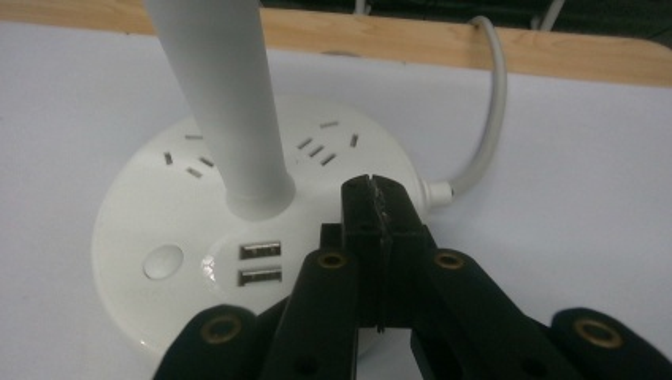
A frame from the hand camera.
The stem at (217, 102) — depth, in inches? 3.2 inches
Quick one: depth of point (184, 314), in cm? 9.8 centimeters
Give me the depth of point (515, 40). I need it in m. 0.279 meters
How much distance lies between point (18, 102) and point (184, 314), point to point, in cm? 20.2 centimeters
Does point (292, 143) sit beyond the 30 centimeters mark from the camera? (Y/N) N
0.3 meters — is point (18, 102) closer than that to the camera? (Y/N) Y
